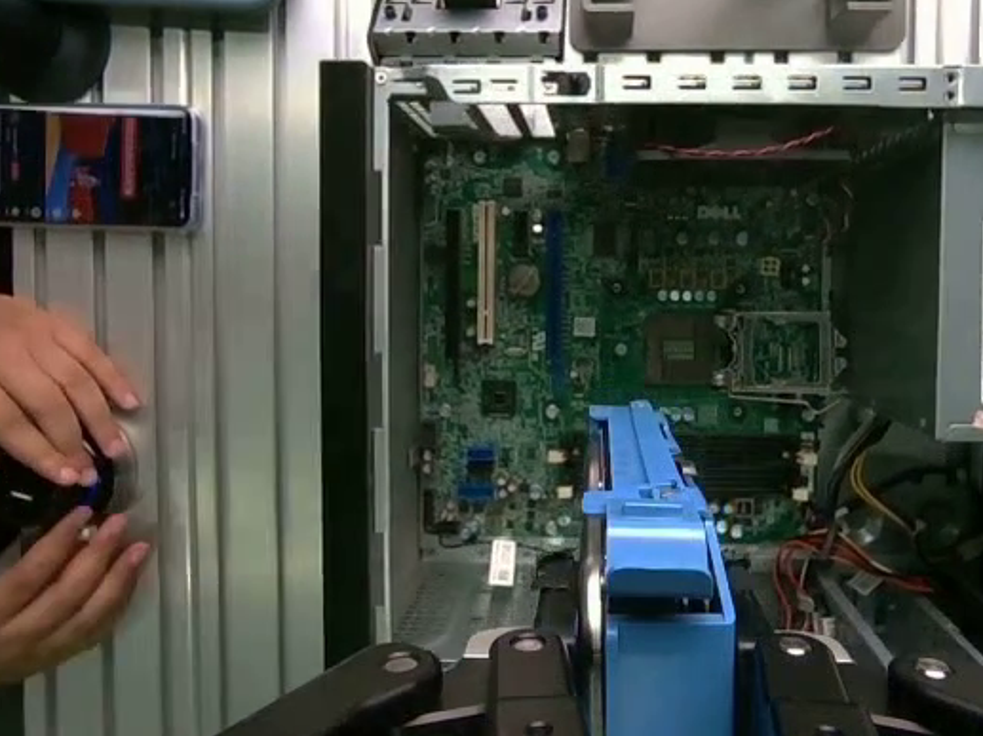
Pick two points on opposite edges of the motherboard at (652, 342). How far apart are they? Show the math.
True span: about 24.7 cm
Endpoints: (423, 341), (840, 344)
Span in pixels = sqrt((840 - 423)^2 + (344 - 341)^2) = 417 px
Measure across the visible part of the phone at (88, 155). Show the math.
True span: about 7.6 cm
Endpoints: (88, 105), (88, 227)
Span in pixels = 227 - 105 = 122 px
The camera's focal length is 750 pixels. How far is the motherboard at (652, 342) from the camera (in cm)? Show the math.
Depth = focal length * true span / span in pixels = 750 * 24.7 / 417 = 44.4 cm
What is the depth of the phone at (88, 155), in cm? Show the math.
Depth = focal length * true span / span in pixels = 750 * 7.6 / 122 = 46.7 cm
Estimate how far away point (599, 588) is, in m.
0.126
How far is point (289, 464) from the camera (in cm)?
48.6
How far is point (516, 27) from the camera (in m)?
0.339
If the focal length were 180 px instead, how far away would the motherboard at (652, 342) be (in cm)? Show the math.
Depth = focal length * true span / span in pixels = 180 * 24.7 / 417 = 10.7 cm
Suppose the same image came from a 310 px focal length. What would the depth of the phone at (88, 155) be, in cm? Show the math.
Depth = focal length * true span / span in pixels = 310 * 7.6 / 122 = 19.3 cm
